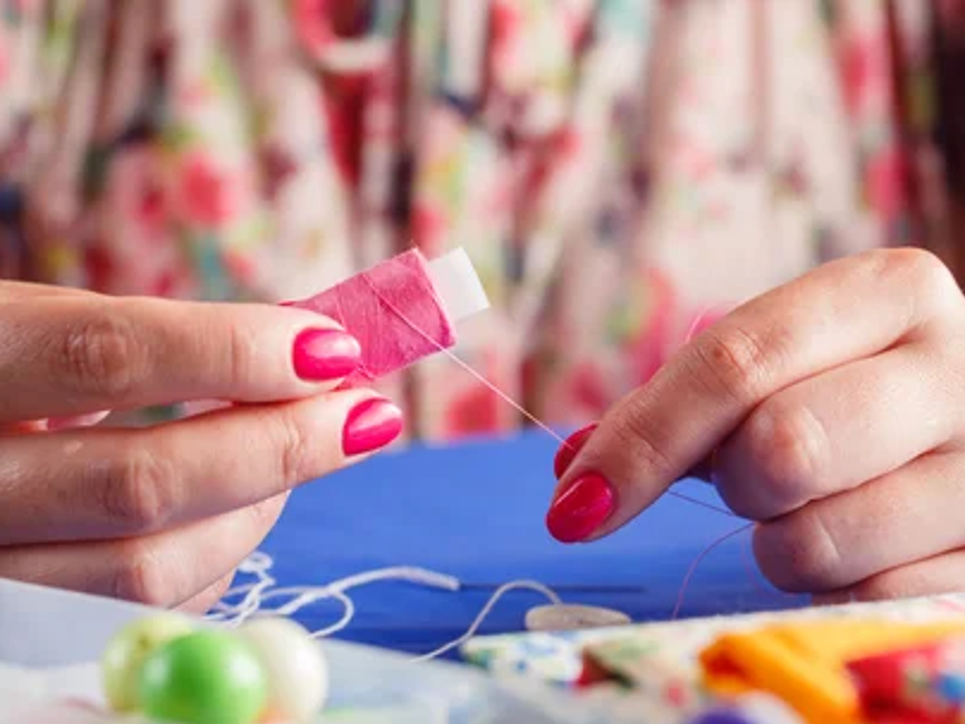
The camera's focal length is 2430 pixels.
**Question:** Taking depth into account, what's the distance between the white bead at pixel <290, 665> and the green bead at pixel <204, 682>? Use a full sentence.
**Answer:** The Euclidean distance from the white bead at pixel <290, 665> to the green bead at pixel <204, 682> measures 0.9in.

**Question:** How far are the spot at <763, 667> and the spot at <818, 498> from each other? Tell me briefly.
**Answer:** Straight-line distance, the spot at <763, 667> to the spot at <818, 498>: 7.3in.

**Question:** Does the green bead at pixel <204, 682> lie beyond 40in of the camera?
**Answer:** No

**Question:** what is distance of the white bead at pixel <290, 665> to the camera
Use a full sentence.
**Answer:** In camera coordinates, the white bead at pixel <290, 665> has a depth of 19.9in.

